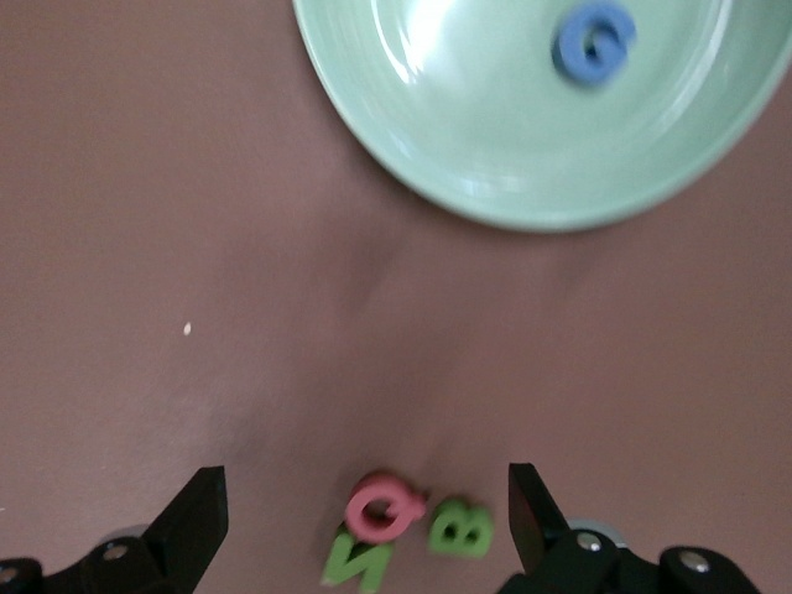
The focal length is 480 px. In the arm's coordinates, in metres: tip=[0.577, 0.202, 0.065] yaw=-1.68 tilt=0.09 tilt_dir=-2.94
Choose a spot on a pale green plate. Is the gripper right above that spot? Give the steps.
Pale green plate: at (449, 89)
Where the gripper would land: (371, 393)
Gap right in the picture ~ 0.036 m
Gap up in the picture ~ 0.138 m
Picture right, in the arm's axes = (cos(yaw), sin(yaw)) = (cos(-1.68), sin(-1.68)) = (-0.109, -0.994)
Picture up, in the arm's axes = (-sin(yaw), cos(yaw)) = (0.994, -0.109)
Move = gap right * picture right + gap up * picture up = 0.036 * (-0.109, -0.994) + 0.138 * (0.994, -0.109) = (0.133, -0.051) m
New position = tip + move = (0.577, 0.202) + (0.133, -0.051) = (0.710, 0.151) m
Length of the move = sqrt(0.133**2 + (-0.051)**2) = 0.142 m
Lined up (within 0.02 m)? 0.142 >= 0.02, so no
